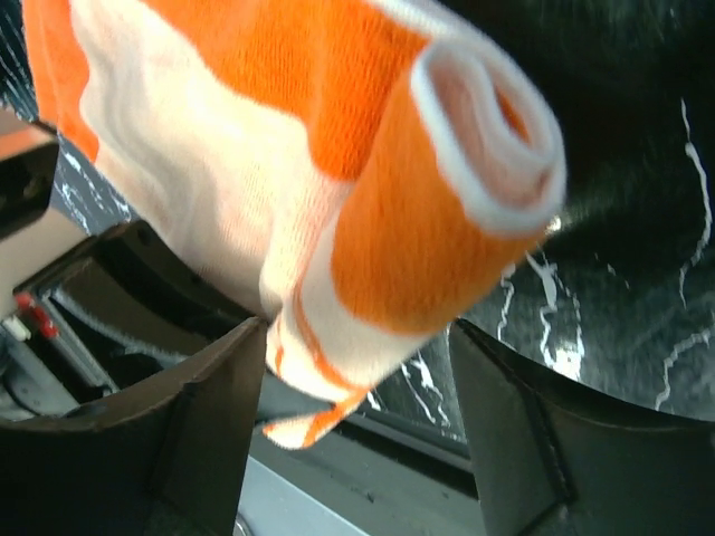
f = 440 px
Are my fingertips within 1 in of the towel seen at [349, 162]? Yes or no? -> no
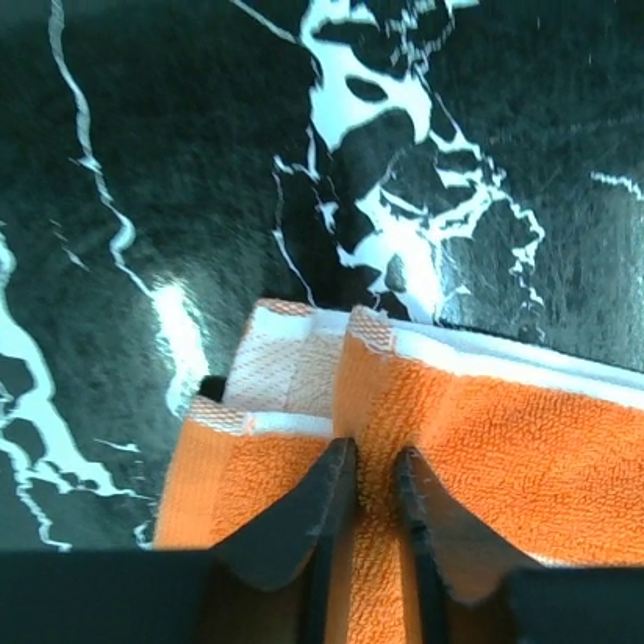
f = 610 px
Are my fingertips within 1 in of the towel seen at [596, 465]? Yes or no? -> no
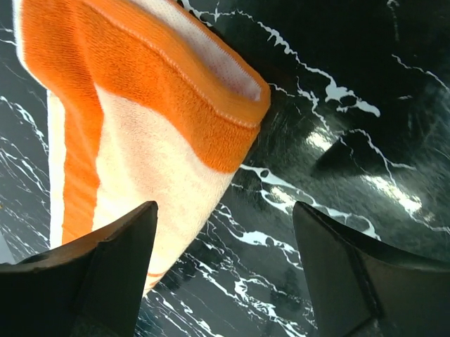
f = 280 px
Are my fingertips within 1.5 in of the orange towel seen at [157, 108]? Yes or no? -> no
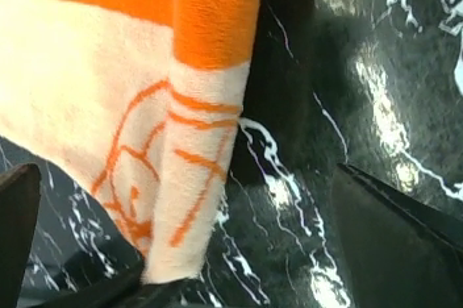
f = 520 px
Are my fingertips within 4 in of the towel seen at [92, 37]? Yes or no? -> no
